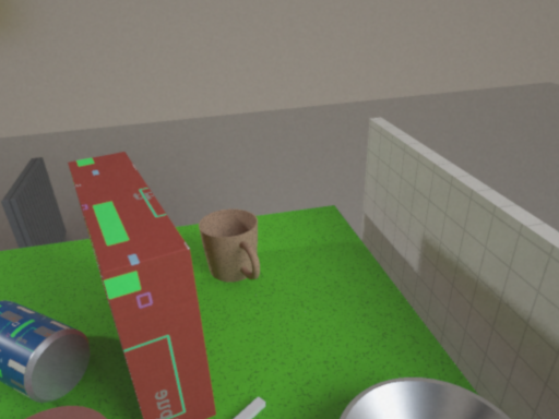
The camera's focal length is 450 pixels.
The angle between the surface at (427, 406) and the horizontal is 40 deg.
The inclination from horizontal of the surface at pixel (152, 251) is 1 deg.
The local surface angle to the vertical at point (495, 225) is 0 deg.
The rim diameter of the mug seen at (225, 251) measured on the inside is 7.6 cm.
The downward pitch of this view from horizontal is 27 deg.
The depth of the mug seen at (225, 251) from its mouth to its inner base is 7.1 cm.
